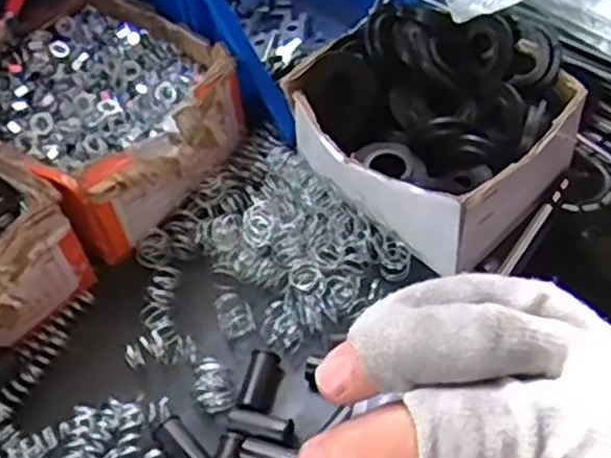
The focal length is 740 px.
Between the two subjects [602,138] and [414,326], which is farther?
[602,138]

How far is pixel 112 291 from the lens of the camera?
0.454m

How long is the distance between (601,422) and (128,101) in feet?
1.268

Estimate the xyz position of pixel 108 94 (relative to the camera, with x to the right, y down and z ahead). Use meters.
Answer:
(-0.126, -0.087, 0.487)

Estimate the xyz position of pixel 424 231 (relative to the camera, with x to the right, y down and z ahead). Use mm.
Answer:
(67, 1, 413)

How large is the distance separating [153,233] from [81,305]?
0.193 feet

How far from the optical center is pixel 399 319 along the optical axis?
0.197 metres

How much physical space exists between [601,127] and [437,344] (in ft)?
1.226

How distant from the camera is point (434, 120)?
0.444 meters

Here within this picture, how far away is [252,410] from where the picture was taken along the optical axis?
1.273ft

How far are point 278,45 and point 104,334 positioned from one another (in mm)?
251

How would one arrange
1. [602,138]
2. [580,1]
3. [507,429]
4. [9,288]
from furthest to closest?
[602,138]
[580,1]
[9,288]
[507,429]

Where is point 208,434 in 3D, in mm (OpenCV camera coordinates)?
(-49, 105, 393)

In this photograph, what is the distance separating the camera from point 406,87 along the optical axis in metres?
0.453

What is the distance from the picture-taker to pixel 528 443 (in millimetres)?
184

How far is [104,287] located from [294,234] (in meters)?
0.117

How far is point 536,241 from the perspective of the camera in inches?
17.88

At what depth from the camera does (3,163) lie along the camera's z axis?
1.409 ft

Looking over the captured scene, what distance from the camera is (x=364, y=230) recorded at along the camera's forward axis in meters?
0.437

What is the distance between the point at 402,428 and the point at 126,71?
384mm

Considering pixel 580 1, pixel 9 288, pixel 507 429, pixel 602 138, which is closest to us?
pixel 507 429

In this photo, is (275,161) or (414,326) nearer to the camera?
(414,326)
